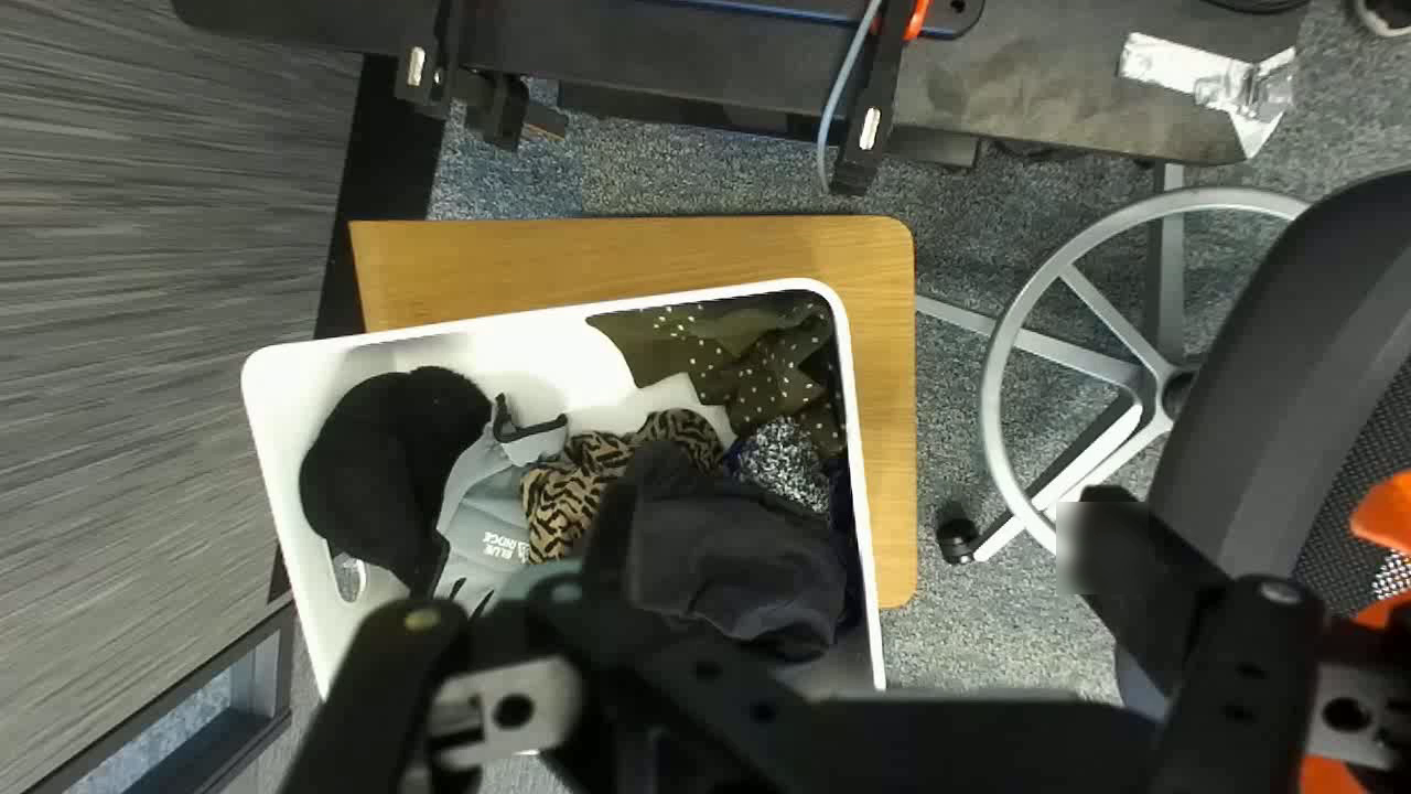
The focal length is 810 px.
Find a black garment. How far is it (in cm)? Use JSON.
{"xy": [409, 417], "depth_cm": 59.8}
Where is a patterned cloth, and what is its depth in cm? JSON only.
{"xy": [746, 343], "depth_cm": 55.7}
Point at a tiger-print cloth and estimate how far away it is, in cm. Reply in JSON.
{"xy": [566, 483], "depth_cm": 60.6}
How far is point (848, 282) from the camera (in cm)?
59.4
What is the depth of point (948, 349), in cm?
128.6
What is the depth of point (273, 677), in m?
1.541
